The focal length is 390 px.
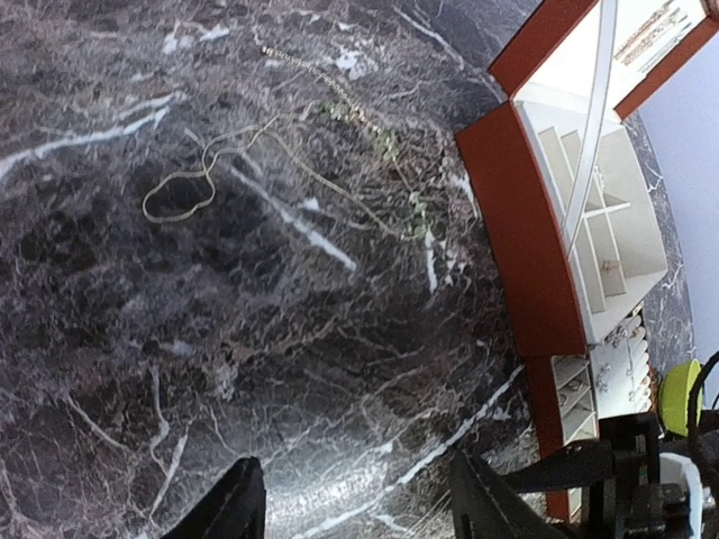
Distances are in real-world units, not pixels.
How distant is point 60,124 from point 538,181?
27.3 centimetres

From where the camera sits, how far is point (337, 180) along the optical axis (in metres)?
0.213

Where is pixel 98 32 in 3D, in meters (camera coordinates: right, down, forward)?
(-0.143, -0.136, 0.158)

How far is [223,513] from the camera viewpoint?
0.206ft

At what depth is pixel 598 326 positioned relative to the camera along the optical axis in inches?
9.45

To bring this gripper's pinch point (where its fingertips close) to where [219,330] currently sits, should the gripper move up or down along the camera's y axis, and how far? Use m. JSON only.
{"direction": "up", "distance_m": 0.027}

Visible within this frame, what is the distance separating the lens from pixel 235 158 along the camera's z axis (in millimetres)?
187

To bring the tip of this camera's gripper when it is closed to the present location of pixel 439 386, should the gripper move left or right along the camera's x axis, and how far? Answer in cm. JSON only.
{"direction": "right", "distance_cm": 5.2}

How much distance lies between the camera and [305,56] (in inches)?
8.62

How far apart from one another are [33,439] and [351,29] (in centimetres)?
31.1

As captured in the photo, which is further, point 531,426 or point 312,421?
point 531,426

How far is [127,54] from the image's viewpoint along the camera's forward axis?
0.165 meters

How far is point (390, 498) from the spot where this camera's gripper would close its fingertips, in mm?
127

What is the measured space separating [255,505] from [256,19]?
255 millimetres

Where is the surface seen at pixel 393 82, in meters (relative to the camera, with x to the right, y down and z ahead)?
(0.031, -0.133, 0.250)

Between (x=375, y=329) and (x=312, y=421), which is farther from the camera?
(x=375, y=329)

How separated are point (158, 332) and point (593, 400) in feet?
1.065

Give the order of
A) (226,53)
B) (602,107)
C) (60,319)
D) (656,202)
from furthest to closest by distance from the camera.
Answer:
(656,202) → (226,53) → (602,107) → (60,319)

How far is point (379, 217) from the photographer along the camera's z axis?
0.727 feet

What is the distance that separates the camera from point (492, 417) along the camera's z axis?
0.780ft

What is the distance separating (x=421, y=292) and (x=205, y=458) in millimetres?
150

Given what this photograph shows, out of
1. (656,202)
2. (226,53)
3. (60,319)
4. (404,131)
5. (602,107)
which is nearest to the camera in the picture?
(60,319)

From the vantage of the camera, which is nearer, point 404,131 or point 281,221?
point 281,221

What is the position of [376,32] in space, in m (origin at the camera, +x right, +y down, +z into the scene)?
(0.020, -0.181, 0.253)

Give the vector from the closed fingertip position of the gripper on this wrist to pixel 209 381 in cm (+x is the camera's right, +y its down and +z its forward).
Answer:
(-6.6, -0.4, 7.0)

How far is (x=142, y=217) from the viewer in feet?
0.526

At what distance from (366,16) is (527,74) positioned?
0.133 m
